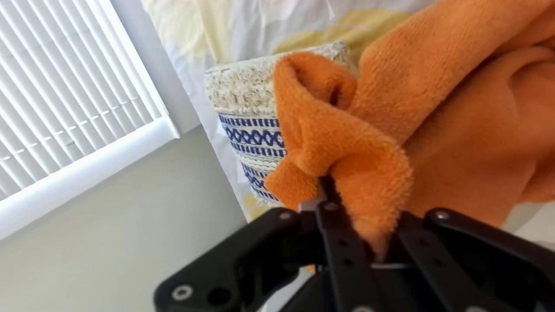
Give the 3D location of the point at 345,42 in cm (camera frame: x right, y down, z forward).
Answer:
(12.3, -21.4, 59.1)

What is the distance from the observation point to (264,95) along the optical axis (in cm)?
71.1

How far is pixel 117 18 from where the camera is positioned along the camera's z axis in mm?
1236

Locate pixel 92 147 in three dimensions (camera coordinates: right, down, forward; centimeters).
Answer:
(-74.4, -3.7, 126.8)

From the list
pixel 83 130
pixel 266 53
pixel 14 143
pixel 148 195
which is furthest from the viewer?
pixel 148 195

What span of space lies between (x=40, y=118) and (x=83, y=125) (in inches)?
5.31

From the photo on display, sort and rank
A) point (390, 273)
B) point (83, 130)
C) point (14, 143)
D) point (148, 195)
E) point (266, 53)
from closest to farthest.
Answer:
point (390, 273)
point (266, 53)
point (14, 143)
point (83, 130)
point (148, 195)

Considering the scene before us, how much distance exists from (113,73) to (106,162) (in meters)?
0.362

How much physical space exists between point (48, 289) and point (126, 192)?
1.546 feet

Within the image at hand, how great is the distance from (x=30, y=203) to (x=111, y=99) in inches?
18.91

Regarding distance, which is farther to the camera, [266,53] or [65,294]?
[65,294]

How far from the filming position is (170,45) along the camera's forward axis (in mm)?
1065

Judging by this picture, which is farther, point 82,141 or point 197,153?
point 197,153

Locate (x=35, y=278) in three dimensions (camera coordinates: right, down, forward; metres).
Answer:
(-0.955, 0.477, 1.249)

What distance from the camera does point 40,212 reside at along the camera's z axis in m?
1.204

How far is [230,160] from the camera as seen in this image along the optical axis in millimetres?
1179

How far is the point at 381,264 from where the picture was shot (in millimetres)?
99

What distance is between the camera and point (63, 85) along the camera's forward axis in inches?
45.94

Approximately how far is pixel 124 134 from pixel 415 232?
142.7cm

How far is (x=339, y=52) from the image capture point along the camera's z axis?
20.67 inches

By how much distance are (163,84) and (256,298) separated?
1416mm

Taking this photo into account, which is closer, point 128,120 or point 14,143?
point 14,143

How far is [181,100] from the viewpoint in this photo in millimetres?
1444
